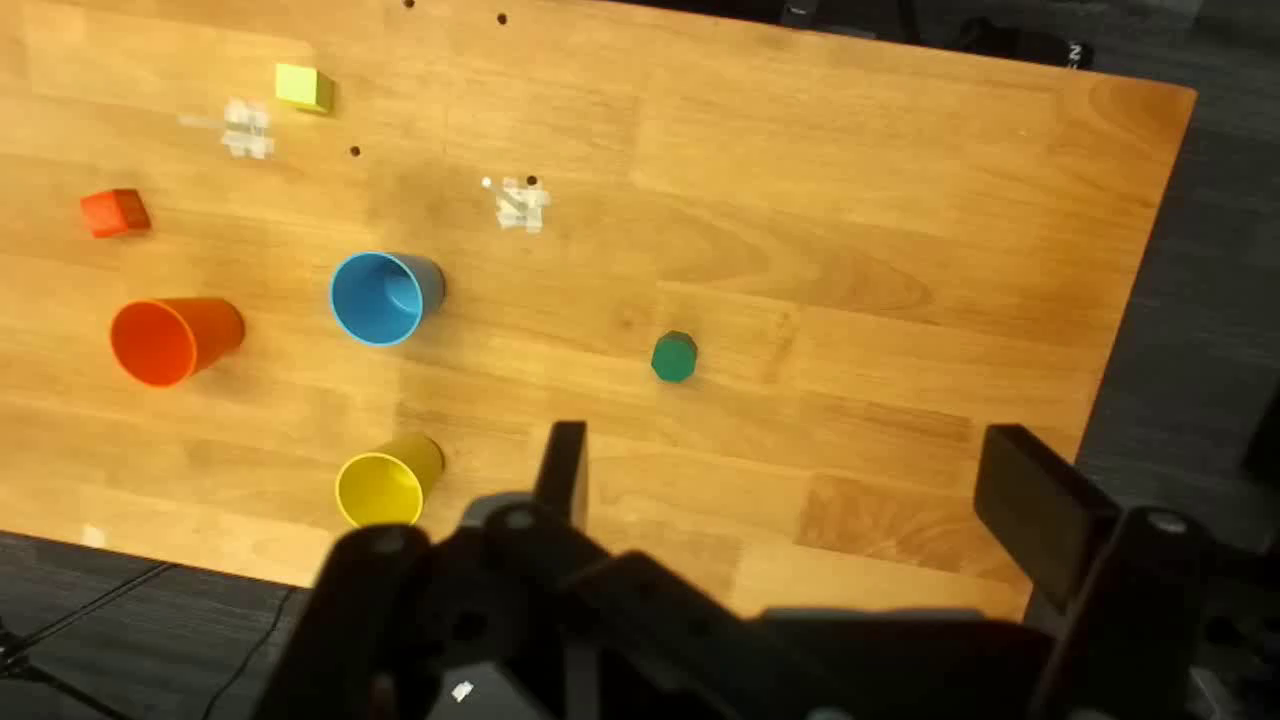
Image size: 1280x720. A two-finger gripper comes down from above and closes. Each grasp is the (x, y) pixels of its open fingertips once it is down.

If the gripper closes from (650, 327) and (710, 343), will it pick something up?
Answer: Yes

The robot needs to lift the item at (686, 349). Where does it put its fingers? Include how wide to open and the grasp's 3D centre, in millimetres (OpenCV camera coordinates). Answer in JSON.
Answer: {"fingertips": [[643, 347], [706, 357]], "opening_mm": 57, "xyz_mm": [30, -10, 661]}

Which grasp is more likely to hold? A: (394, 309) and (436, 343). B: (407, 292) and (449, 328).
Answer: B

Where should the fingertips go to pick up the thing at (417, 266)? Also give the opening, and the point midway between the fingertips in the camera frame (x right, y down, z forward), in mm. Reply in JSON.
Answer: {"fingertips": [[406, 236], [446, 323]], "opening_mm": 78, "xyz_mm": [-180, -70, 615]}

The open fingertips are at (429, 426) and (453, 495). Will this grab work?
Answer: No

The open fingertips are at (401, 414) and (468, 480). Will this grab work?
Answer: No

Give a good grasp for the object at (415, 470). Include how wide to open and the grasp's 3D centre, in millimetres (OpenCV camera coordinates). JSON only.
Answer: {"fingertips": [[381, 432], [448, 498]], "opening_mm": 84, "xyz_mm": [-203, 91, 658]}

